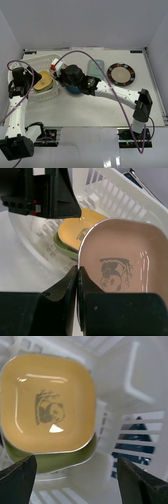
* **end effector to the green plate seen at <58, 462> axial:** 6.6 cm.
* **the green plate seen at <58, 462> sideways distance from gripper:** Left 3.1 cm.
